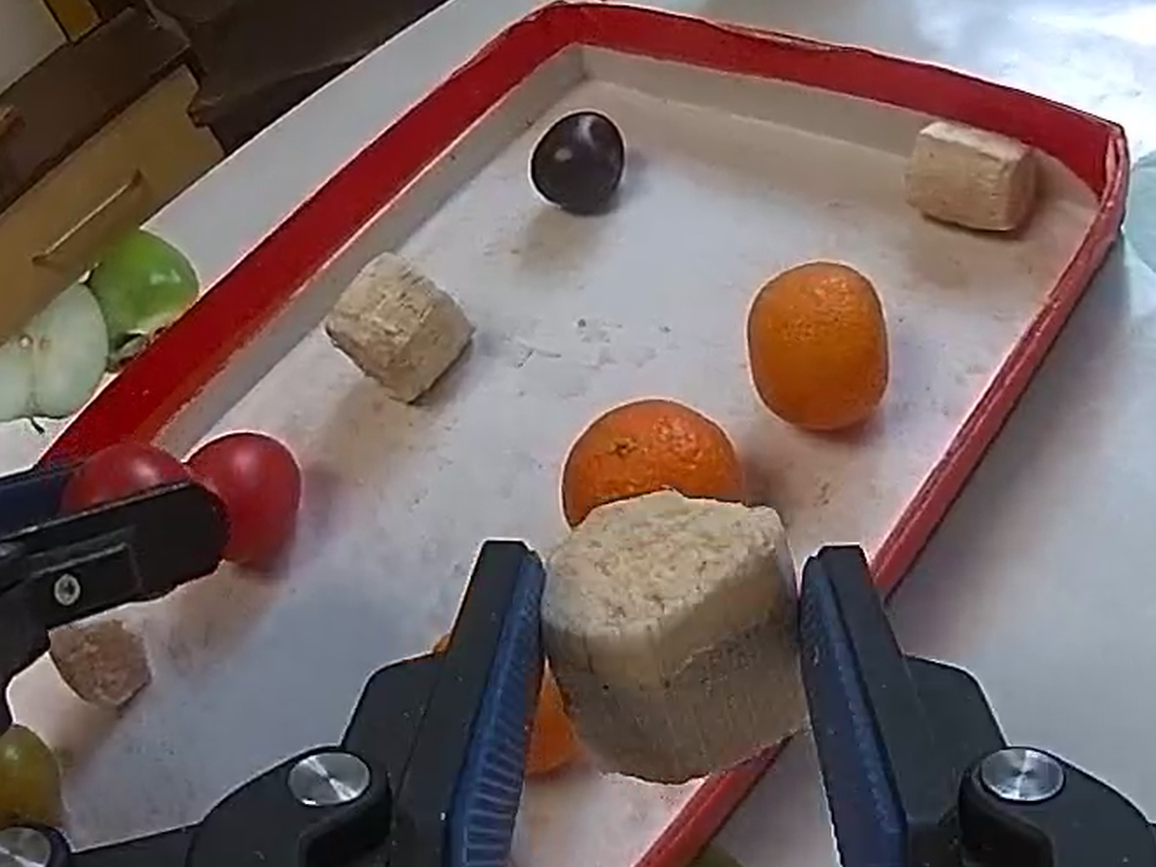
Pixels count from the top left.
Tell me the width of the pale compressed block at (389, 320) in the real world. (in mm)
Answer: Around 33 millimeters
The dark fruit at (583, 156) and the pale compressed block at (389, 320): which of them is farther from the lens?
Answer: The dark fruit
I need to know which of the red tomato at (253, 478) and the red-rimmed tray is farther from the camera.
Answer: The red-rimmed tray
